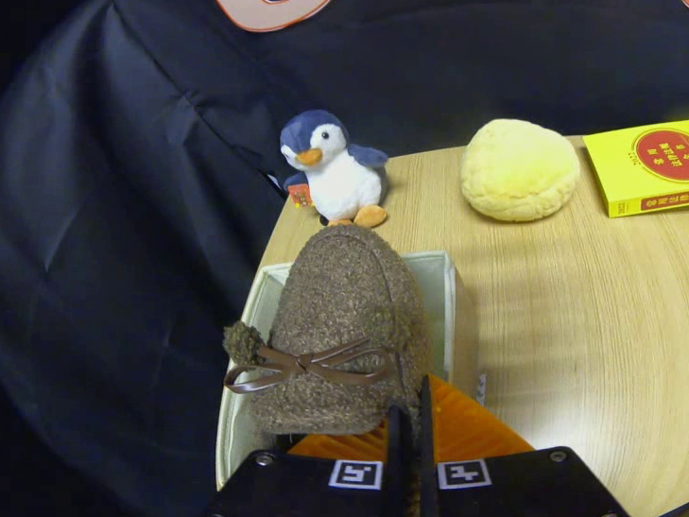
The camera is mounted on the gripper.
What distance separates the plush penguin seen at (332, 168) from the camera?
17.9 inches
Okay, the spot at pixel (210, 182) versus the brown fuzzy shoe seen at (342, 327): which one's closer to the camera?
The brown fuzzy shoe seen at (342, 327)
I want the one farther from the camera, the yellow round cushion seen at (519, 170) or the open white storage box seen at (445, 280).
The yellow round cushion
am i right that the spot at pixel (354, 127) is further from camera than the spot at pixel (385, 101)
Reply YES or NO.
YES
